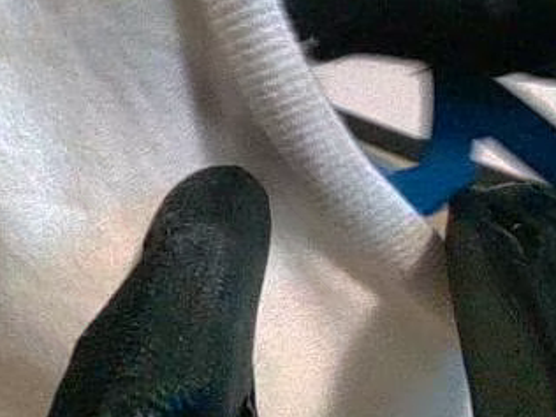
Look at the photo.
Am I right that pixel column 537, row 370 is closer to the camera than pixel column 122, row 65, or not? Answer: yes
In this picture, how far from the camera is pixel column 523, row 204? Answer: approx. 3.1 inches
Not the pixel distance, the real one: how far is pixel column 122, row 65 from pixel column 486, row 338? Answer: approx. 2.3 inches
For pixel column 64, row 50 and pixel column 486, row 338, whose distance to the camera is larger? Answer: pixel column 64, row 50
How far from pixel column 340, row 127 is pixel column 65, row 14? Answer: approx. 1.6 inches
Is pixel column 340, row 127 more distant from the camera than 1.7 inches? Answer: yes
